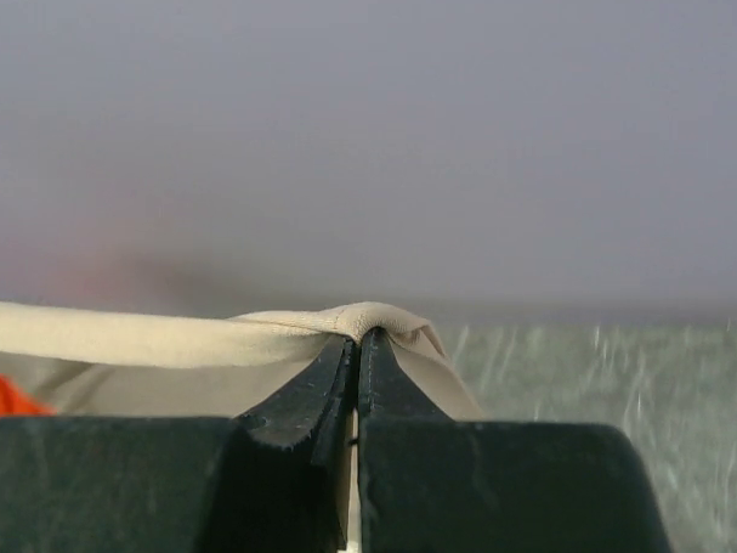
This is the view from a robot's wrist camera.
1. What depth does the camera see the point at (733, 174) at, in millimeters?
The depth is 359 millimeters.
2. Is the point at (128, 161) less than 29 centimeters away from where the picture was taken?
Nope.
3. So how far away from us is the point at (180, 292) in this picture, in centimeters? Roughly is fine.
About 69 centimeters.
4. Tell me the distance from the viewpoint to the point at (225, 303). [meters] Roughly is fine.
0.70 meters from the camera.
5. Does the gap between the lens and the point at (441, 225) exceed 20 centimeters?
Yep.
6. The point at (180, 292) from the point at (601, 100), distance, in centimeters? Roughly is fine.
~59 centimeters
